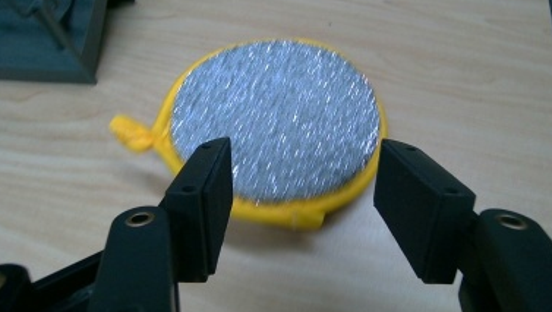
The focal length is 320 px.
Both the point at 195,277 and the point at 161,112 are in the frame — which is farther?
the point at 161,112

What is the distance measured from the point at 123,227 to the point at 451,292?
14.6 cm

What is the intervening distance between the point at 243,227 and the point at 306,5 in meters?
0.183

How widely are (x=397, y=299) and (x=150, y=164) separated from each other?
146mm

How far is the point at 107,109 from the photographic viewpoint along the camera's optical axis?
0.670 feet

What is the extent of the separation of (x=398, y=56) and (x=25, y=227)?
247mm

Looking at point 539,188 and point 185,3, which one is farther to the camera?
point 185,3

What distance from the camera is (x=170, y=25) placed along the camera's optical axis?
24.3 centimetres

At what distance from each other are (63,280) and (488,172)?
194 millimetres

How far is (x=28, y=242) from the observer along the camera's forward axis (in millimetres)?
164

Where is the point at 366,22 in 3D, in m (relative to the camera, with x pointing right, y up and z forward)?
(0.068, 0.100, 0.237)

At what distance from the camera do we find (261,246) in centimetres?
15.8

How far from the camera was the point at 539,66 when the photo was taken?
0.691 ft

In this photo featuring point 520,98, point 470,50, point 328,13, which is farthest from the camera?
point 328,13

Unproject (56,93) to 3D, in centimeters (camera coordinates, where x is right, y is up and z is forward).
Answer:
(-14.7, 4.2, 21.3)

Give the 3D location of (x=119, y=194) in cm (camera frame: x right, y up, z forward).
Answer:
(-8.6, -2.1, 17.5)

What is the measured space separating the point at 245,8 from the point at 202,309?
0.215m

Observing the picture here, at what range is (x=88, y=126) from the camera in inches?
7.79

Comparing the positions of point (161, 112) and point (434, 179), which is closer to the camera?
point (434, 179)

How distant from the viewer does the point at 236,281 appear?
0.494 ft

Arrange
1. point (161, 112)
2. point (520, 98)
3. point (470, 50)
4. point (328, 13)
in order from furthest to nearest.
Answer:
point (328, 13) → point (470, 50) → point (520, 98) → point (161, 112)

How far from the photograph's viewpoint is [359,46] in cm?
22.5

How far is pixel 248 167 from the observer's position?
0.486 feet
